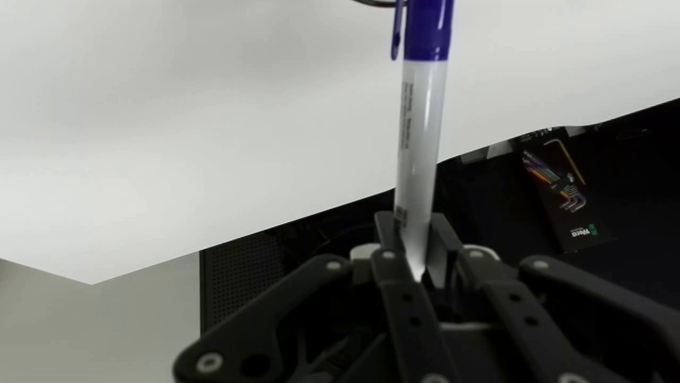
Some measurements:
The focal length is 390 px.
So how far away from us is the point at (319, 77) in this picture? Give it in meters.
0.327
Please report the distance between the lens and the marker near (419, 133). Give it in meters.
0.137
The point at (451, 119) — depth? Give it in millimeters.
411
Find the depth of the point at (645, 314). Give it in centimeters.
9.8
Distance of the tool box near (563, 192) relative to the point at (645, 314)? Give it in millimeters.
719
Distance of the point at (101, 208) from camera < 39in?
yep
